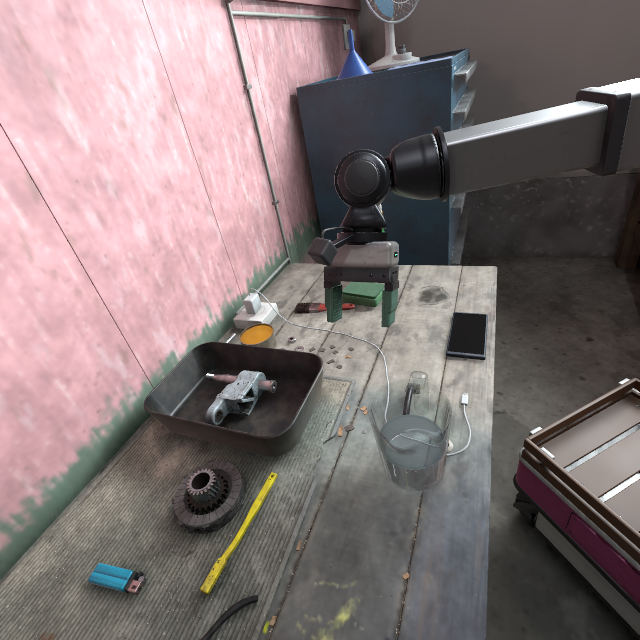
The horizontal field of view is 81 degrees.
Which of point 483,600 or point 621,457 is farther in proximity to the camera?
point 621,457

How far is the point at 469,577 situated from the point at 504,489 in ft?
2.219

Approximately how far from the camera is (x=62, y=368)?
23.32 inches

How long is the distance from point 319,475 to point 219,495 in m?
0.149

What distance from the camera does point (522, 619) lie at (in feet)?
2.564

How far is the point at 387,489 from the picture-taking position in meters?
0.539

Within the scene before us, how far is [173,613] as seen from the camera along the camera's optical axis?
45.2cm

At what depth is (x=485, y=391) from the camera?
25.76 inches

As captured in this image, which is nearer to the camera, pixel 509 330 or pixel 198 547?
pixel 198 547

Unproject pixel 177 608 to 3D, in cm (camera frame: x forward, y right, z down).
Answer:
(45.6, -17.3, 35.0)

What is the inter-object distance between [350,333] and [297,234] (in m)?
0.558

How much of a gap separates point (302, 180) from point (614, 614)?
1.370 metres

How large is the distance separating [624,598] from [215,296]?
1014 mm

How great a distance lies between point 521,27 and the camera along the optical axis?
149.8cm

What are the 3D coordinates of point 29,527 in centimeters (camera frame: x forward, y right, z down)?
(56.5, -43.6, 31.2)

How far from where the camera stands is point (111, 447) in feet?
2.242

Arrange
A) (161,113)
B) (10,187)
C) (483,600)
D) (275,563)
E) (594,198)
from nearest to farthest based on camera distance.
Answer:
1. (483,600)
2. (275,563)
3. (10,187)
4. (161,113)
5. (594,198)

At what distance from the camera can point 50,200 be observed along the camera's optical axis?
558 mm

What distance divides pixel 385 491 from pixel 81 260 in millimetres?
592

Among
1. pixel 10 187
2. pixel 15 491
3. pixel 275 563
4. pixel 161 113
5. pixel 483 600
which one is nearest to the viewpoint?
pixel 483 600

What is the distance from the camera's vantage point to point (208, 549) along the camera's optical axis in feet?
1.666

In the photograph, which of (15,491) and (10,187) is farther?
(15,491)

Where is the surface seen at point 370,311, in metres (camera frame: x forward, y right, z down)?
(0.921, 0.124, -0.021)
